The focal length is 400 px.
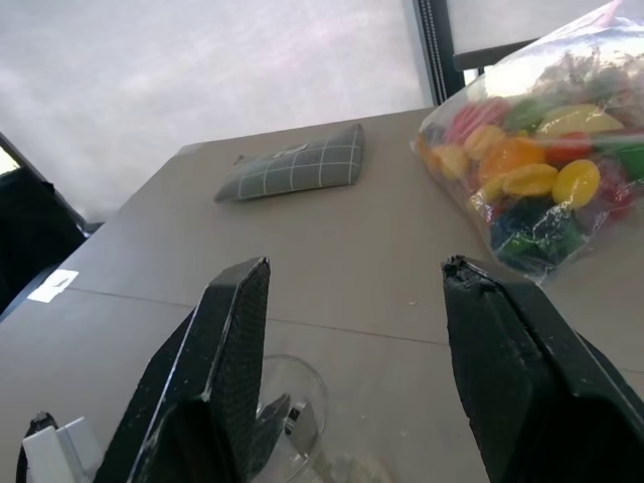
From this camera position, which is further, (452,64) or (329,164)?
(452,64)

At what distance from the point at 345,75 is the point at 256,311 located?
83.6 centimetres

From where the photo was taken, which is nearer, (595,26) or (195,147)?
(595,26)

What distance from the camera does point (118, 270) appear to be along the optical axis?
59.1 centimetres

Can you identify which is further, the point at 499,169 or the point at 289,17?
the point at 289,17

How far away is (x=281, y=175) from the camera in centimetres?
54.6

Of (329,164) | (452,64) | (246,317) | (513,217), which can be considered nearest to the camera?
(246,317)

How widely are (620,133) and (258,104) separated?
0.782 metres

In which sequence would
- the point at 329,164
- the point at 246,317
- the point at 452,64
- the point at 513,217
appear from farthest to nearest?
the point at 452,64, the point at 329,164, the point at 513,217, the point at 246,317

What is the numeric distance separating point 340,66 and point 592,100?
0.566m

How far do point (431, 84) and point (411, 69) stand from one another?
0.052 m

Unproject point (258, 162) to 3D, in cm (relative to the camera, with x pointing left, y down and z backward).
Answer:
(8.8, -11.6, -59.8)

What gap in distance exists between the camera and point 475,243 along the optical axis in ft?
1.215

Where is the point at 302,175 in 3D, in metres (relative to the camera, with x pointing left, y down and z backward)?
(0.019, -0.086, -0.534)

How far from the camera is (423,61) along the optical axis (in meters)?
0.760

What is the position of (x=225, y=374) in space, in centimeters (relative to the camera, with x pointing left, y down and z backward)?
(1.5, 2.2, -6.4)

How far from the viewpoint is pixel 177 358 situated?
6.3cm

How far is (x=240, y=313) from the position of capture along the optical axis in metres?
0.074

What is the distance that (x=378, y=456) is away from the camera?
25.9 centimetres

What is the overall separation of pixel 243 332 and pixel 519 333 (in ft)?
0.157

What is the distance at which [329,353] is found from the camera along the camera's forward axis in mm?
334

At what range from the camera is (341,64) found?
82.5 cm
